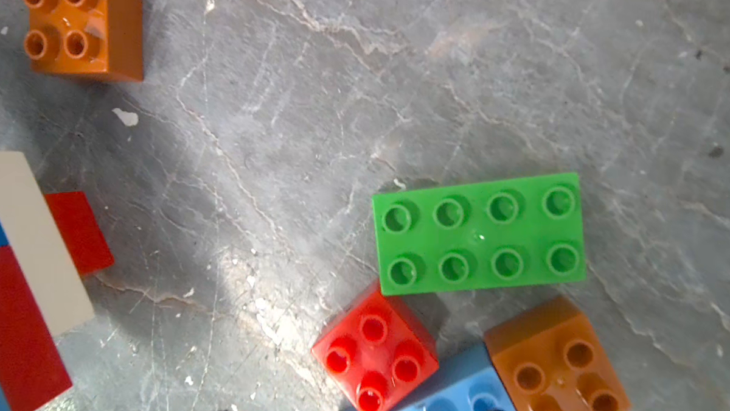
What's the depth of the green brick at pixel [497, 234] in this frame? 12.8 centimeters
What is the longest dimension of the green brick at pixel [497, 234]? 6.3 centimeters
